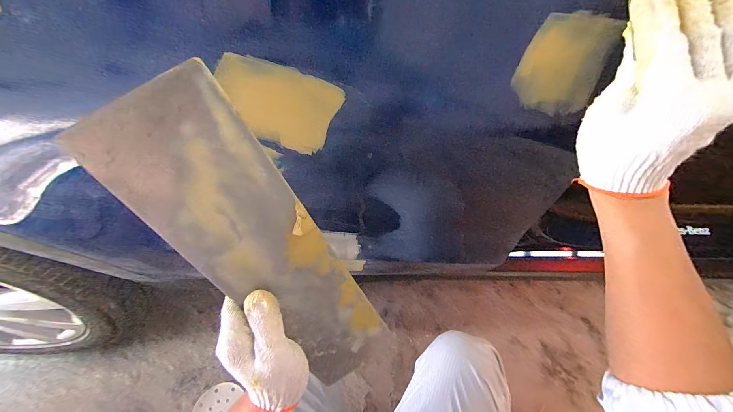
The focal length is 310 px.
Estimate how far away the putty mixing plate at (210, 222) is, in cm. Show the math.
Opposite edges: (131, 89), (334, 381)
Physical size ≈ 31.3 cm
Size in the image = √((334 - 131)² + (381 - 89)²) = 356 px
Distance = focal length × physical size / size in the image = 310 × 31.3 / 356 = 27.3 cm
